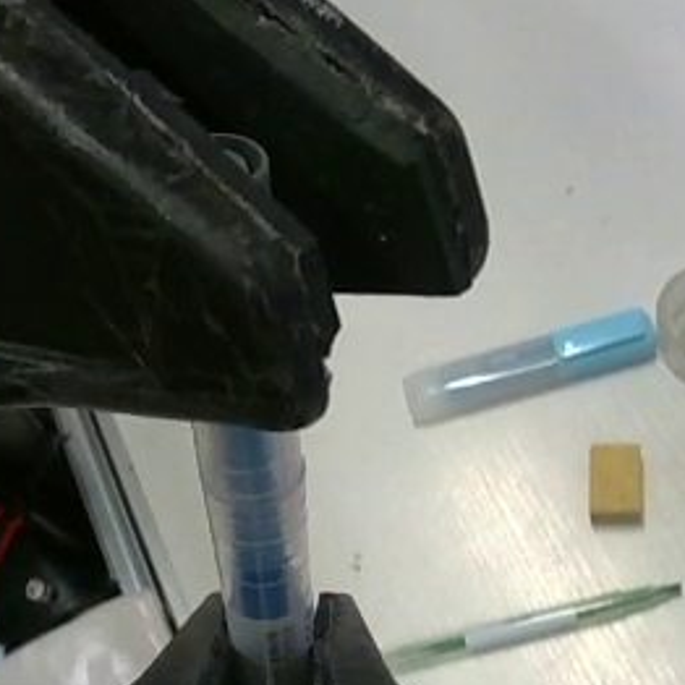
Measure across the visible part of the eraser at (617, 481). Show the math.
Actual size ≈ 3.6 cm
Edges: (617, 443), (617, 524)
Size in the image = 524 - 443 = 81 px
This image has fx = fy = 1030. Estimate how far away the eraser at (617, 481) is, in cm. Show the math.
Depth = focal length · actual size / size in the image = 1030 · 3.6 / 81 = 45.8 cm
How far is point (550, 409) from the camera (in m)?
0.480
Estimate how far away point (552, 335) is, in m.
0.477
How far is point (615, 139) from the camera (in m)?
0.526
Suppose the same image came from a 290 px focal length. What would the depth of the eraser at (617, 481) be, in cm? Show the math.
Depth = focal length · actual size / size in the image = 290 · 3.6 / 81 = 12.9 cm
